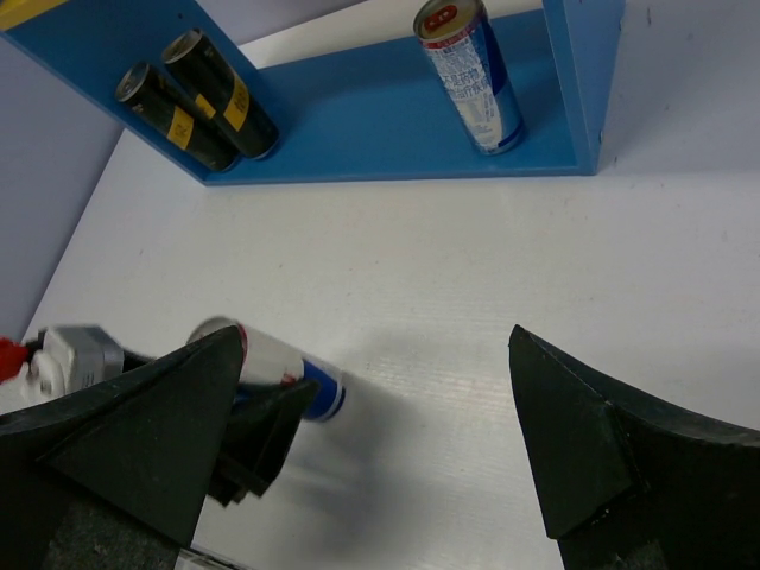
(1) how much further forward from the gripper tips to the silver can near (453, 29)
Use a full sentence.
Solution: The along-axis distance from the fingertips to the silver can near (453, 29) works out to 25.8cm.
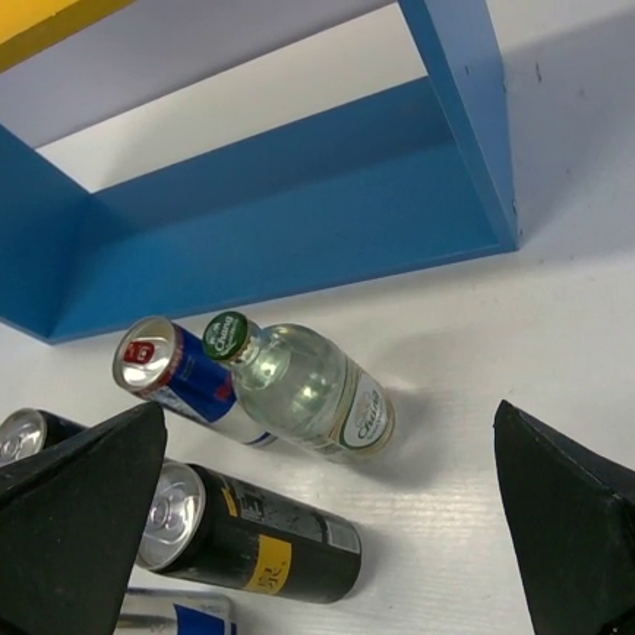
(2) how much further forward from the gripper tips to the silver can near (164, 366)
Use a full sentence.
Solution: The along-axis distance from the fingertips to the silver can near (164, 366) works out to 13.3cm.
